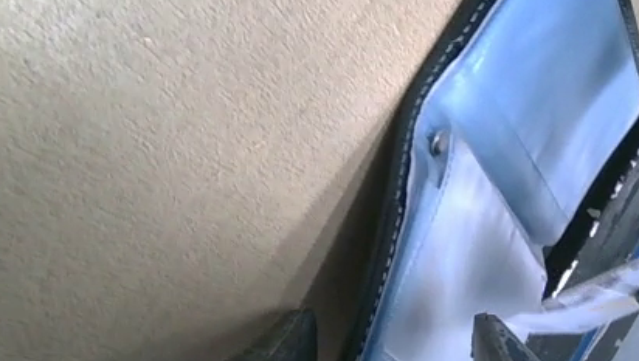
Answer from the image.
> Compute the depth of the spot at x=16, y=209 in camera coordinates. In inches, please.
Roughly 4in.
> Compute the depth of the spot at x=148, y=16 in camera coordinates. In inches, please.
Roughly 4in.
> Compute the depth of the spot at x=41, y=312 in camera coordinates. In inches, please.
Roughly 4in.
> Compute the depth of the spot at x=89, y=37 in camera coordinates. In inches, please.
Roughly 4in.
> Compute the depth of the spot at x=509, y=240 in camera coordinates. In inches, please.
Roughly 8in.
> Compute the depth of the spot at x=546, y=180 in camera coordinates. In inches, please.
Roughly 8in.
